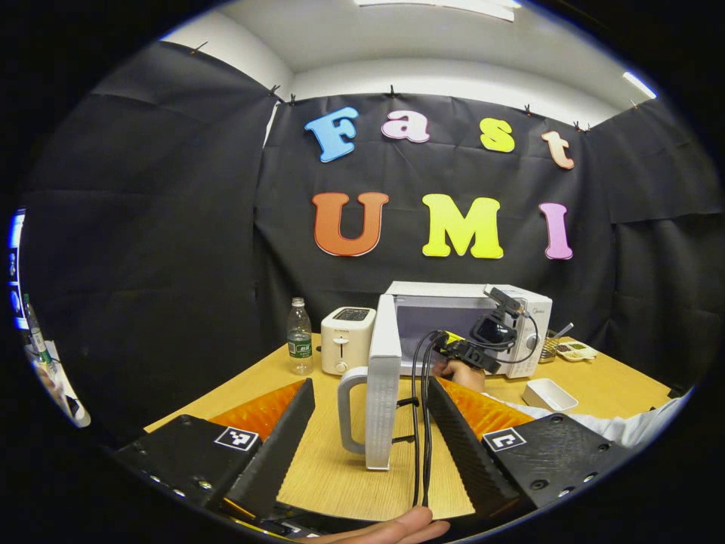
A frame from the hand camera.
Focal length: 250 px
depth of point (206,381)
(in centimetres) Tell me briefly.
The distance from the camera to point (206,381) is 67.9 cm.
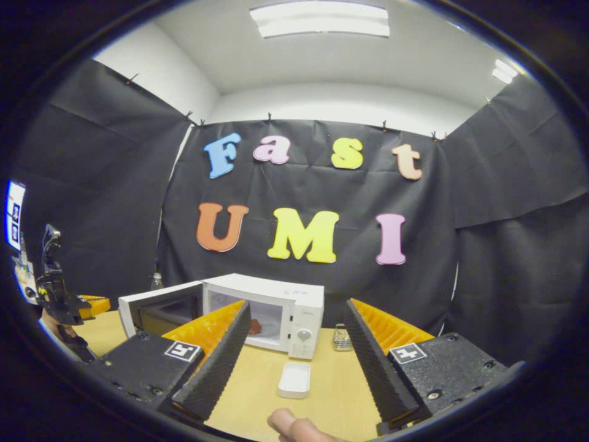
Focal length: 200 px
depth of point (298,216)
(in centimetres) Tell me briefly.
The distance from the camera to point (298,216) is 106.5 cm.
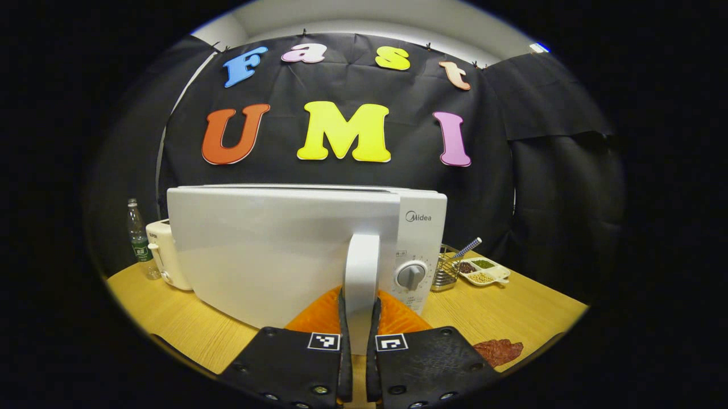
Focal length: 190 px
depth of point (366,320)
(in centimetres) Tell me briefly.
The distance from the camera to point (366,320) is 10.6 cm.
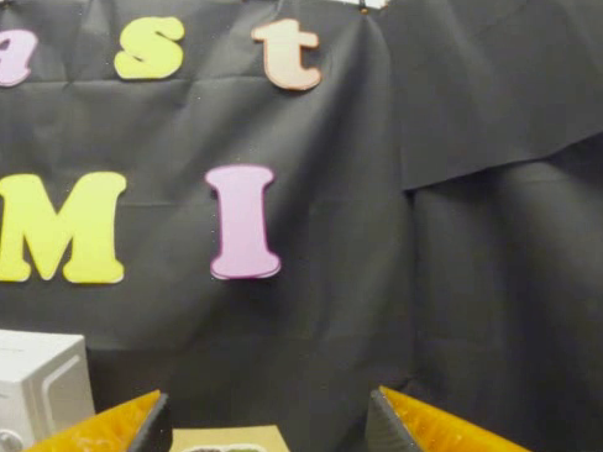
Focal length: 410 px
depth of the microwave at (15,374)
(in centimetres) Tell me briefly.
The distance from the camera to the microwave at (15,374) is 38.3 cm.
